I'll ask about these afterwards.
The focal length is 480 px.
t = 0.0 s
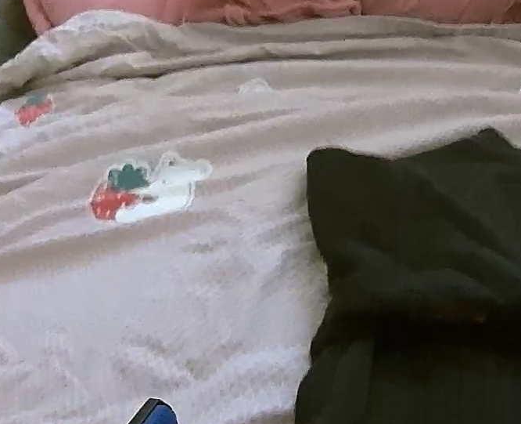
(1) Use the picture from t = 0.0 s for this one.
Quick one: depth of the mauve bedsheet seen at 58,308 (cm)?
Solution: 27.7
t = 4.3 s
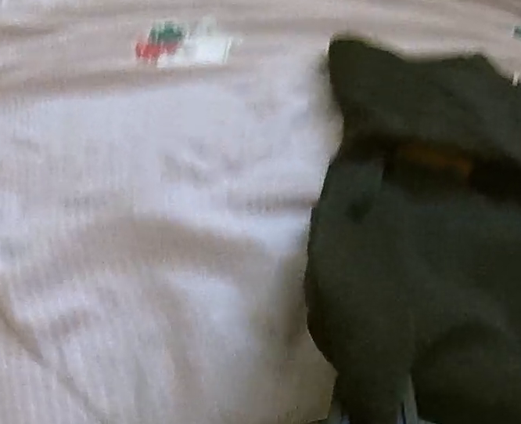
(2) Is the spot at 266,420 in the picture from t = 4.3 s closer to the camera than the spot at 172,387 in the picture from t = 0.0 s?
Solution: yes
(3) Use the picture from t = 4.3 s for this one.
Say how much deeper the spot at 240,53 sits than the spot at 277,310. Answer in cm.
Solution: 20.5
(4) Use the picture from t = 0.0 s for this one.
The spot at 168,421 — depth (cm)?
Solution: 10.9
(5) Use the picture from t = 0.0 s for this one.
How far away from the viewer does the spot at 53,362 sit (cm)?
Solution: 24.1
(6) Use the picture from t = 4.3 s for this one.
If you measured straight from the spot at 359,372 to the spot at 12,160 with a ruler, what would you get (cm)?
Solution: 26.7
